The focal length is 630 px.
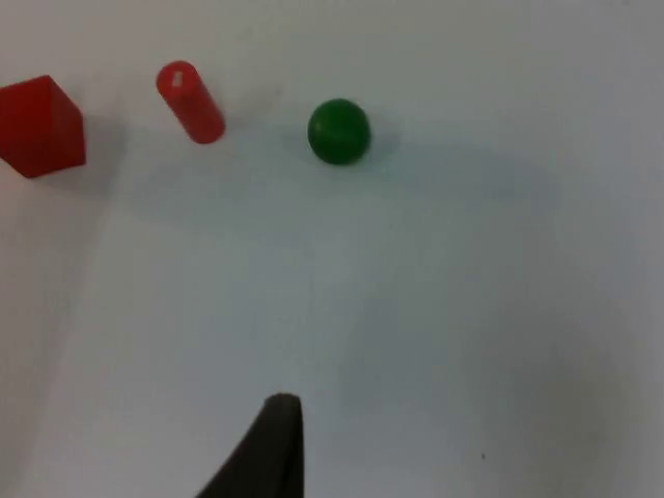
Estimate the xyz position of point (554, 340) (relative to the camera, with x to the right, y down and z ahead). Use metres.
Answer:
(0.139, 0.046, 0.394)

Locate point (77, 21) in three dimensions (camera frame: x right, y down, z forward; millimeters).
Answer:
(-215, -209, 542)

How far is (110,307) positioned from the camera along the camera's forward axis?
0.441m

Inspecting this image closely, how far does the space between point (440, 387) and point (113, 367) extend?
215 mm

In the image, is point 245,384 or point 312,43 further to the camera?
point 312,43

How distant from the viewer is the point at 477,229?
0.428 m

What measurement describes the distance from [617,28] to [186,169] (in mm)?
336

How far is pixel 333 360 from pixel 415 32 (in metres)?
0.265

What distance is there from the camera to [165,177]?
1.556 ft

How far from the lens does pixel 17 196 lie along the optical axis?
1.588ft

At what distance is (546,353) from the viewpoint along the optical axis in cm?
39.2

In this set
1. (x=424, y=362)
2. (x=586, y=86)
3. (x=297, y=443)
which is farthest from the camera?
(x=586, y=86)

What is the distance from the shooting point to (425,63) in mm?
482

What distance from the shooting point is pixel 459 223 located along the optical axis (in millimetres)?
431

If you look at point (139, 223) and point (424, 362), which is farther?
point (139, 223)

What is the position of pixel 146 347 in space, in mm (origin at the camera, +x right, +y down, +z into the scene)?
(-124, 54, 427)

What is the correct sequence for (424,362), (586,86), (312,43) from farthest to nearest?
1. (312,43)
2. (586,86)
3. (424,362)

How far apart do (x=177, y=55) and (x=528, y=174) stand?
11.47 inches

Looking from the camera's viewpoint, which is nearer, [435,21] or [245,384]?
[245,384]

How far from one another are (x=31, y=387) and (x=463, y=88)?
368 millimetres

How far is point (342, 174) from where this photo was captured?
456 mm

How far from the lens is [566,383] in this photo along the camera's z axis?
0.384 m

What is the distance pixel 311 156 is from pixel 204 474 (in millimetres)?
231
